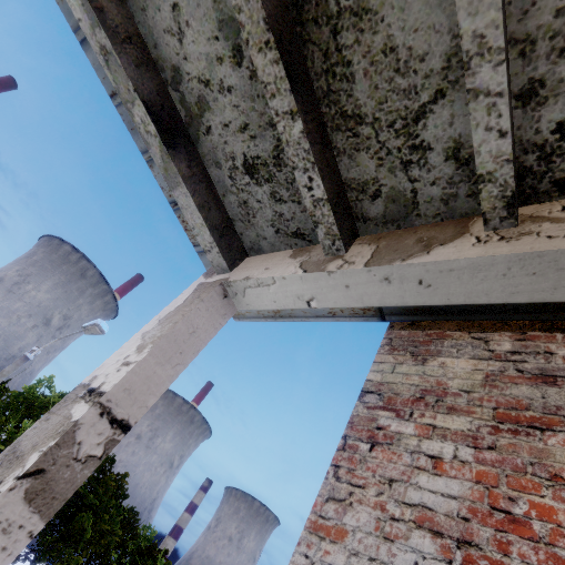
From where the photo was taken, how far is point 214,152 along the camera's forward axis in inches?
109

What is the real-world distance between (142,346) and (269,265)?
3.63ft

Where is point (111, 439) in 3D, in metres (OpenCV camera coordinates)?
(-1.03, 0.95, 2.10)

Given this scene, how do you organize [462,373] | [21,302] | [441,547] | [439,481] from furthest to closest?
[21,302], [462,373], [439,481], [441,547]

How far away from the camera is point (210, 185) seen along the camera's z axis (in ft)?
9.55

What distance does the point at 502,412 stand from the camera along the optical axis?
1.85 meters

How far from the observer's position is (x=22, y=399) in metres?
16.4

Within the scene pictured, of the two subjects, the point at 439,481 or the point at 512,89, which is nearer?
the point at 439,481

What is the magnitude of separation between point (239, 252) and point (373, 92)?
1.59m

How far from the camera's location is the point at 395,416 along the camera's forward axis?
208cm

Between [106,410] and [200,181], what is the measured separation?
1.76 metres

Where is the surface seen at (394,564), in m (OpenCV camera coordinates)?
(0.48, 1.21, 1.45)

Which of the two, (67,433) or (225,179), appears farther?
(225,179)

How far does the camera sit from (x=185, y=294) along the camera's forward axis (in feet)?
9.82

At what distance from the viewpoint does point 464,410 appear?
195 centimetres

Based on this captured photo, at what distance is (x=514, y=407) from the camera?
6.07ft

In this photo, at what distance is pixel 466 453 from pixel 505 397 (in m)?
0.42

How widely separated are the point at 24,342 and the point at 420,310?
84.4 metres

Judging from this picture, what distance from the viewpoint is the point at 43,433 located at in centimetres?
198

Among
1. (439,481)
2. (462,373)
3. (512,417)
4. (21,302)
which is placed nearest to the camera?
(439,481)

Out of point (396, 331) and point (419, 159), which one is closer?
point (419, 159)

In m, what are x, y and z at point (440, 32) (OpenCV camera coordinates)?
(0.80, -1.25, 1.86)

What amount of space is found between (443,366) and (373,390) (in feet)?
1.55
